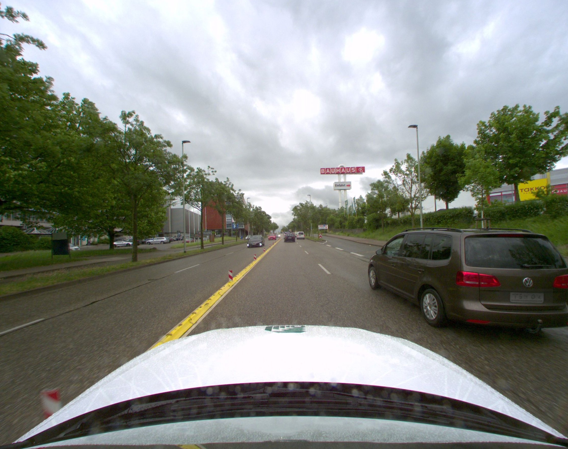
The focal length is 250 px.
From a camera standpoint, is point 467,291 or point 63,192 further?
point 63,192

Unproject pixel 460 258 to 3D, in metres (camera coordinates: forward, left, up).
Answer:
(3.67, -2.63, -0.50)

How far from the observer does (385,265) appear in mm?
5793

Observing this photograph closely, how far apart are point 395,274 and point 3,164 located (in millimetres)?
18698

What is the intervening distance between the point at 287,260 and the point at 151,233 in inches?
899

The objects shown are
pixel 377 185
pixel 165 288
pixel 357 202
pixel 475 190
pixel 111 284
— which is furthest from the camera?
pixel 357 202

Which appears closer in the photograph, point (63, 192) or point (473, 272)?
point (473, 272)

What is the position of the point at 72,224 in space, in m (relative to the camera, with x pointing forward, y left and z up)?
(25.34, 21.92, 0.00)

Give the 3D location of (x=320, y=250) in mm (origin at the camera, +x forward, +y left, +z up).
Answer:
(20691, -3111, -2198)

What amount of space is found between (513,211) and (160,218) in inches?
1298

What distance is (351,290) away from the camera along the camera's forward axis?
21.2 ft

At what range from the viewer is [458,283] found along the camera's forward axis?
3.38 meters

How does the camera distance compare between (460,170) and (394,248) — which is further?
(460,170)

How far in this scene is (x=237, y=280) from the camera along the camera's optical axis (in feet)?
26.3

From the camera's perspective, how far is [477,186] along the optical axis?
54.3ft

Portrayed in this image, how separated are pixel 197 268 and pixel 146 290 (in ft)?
15.8

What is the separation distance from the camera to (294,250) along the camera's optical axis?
21584 mm

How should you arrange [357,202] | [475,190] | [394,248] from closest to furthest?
[394,248] → [475,190] → [357,202]

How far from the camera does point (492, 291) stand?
294 centimetres

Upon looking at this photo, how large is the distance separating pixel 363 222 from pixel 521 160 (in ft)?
114

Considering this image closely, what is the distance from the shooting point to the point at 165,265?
1453cm

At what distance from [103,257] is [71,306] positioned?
21.5 meters

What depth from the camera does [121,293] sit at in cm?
711
